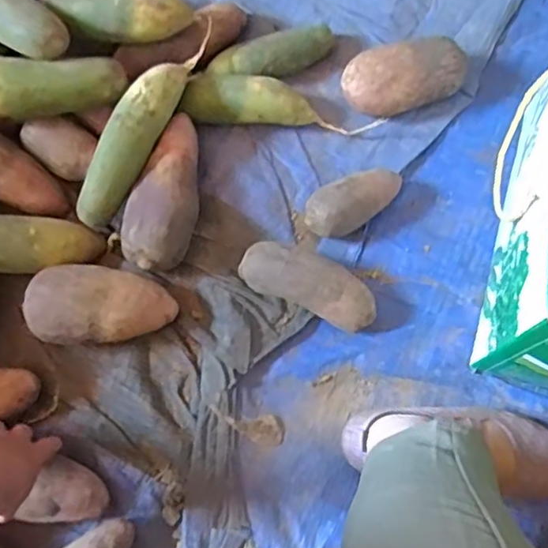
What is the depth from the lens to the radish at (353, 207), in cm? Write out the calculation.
Opposite edges: (305, 226), (401, 177)
Physical size parallel to the image plane ≈ 12.8 cm
Size in the image = √((401 - 305)² + (226 - 177)²) = 108 px
Focal length ≈ 610 px
Depth = focal length · physical size / size in the image = 610 · 12.8 / 108 = 72.3 cm
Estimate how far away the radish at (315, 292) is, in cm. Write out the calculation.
Opposite edges: (243, 254), (376, 313)
Physical size parallel to the image plane ≈ 16.6 cm
Size in the image = √((376 - 243)² + (313 - 254)²) = 145 px
Depth = focal length · physical size / size in the image = 610 · 16.6 / 145 = 69.8 cm
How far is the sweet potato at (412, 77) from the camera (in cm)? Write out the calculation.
Opposite edges: (344, 95), (465, 54)
Physical size parallel to the image plane ≈ 15.8 cm
Size in the image = √((465 - 344)² + (95 - 54)²) = 128 px
Depth = focal length · physical size / size in the image = 610 · 15.8 / 128 = 75.3 cm
